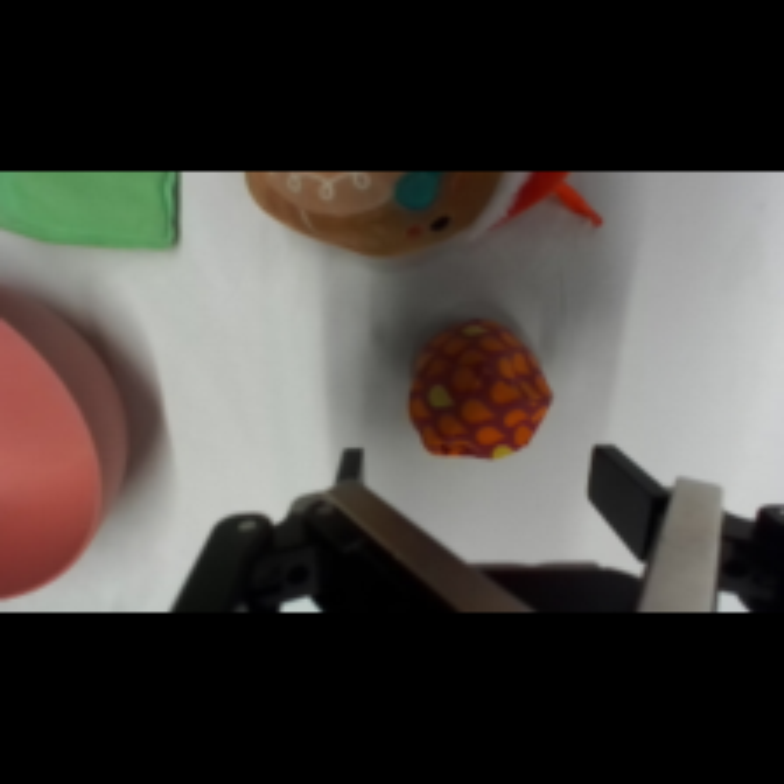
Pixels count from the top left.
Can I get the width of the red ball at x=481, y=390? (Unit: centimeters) ~6.1 centimeters
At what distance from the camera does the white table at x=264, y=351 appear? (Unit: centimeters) ~23.2 centimeters
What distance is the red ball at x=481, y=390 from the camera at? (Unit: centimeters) ~17.9 centimeters
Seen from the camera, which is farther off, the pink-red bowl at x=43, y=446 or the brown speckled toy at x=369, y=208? The pink-red bowl
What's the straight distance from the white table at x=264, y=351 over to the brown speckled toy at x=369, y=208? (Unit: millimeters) ~114 millimeters
